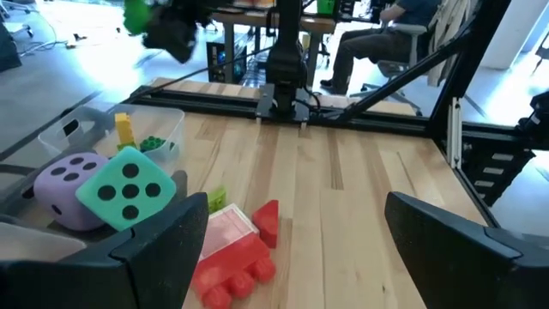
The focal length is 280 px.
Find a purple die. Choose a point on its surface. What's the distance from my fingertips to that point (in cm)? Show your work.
Where the fingertips would meet: pixel (302, 205), depth ≈ 11.0 cm
Purple die: pixel (63, 176), depth ≈ 35.2 cm
Forward = object depth - fingertip depth = 35.2 - 11.0 = 24.2 cm
Right of the fingertips ≈ -28.2 cm
Down from the fingertips ≈ 0.5 cm
Straight-line distance = √(forward² + right² + down²) = √(24.2² + (-28.2)² + 0.5²) = 37.2 cm
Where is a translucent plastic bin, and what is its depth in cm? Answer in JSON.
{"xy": [84, 130], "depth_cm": 52.2}
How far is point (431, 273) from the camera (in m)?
0.082
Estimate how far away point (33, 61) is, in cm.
308.8
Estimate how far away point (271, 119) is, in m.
0.651
